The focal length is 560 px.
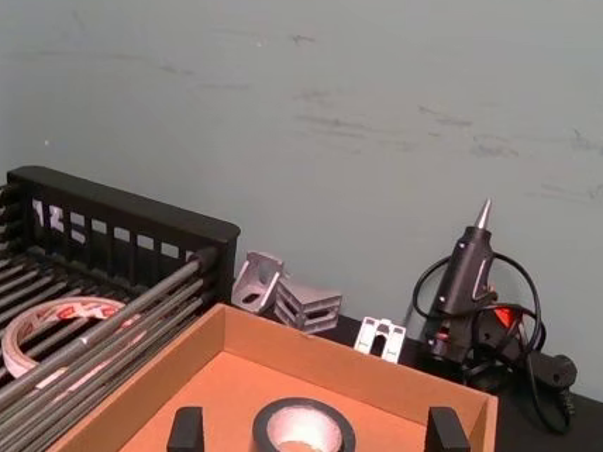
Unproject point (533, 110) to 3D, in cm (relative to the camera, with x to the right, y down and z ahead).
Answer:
(15.9, -7.9, 38.5)

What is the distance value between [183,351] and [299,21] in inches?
10.32

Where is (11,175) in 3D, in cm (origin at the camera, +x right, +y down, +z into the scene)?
(-24.0, -4.2, 45.8)

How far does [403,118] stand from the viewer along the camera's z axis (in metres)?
0.424

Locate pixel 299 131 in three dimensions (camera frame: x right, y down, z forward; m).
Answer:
(-0.002, -0.077, 0.463)

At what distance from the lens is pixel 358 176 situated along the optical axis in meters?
0.453

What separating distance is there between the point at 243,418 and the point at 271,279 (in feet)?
0.526

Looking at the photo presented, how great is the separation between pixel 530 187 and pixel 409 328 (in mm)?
157

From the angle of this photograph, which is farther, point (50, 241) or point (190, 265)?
point (50, 241)

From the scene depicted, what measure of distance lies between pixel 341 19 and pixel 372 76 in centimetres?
4.8

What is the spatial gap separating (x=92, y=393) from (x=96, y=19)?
36.0 cm

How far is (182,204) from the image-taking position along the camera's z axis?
1.761 ft

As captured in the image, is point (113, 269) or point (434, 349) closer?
point (434, 349)

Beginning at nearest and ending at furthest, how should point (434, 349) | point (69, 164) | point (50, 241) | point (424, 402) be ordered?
point (424, 402)
point (434, 349)
point (50, 241)
point (69, 164)

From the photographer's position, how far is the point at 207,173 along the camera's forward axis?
1.684ft

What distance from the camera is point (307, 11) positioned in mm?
431

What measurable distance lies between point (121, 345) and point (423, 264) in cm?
24.7

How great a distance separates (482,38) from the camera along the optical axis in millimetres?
385

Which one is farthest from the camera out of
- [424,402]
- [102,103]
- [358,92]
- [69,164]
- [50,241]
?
[69,164]

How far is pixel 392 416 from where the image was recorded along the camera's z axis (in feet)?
1.212

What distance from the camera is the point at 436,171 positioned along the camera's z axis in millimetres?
425

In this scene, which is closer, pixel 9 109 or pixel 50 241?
pixel 50 241

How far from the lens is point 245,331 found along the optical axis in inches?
15.74
